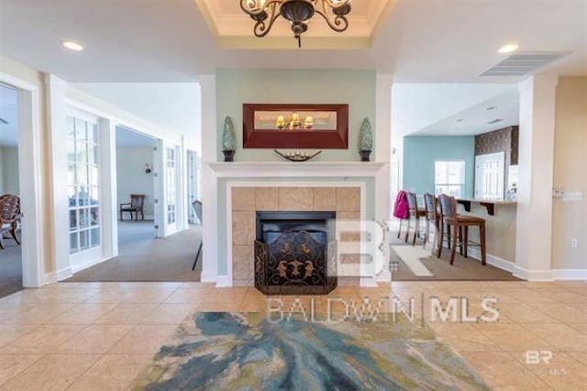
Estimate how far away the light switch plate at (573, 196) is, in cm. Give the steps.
Opposite edges: (562, 196), (582, 196)
Real size ≈ 25.3 cm
Size in the image = 582 − 562 = 20 px
Focal length ≈ 310 px
Depth = focal length × real size ÷ size in the image = 310 × 25.3 ÷ 20 = 392.1 cm
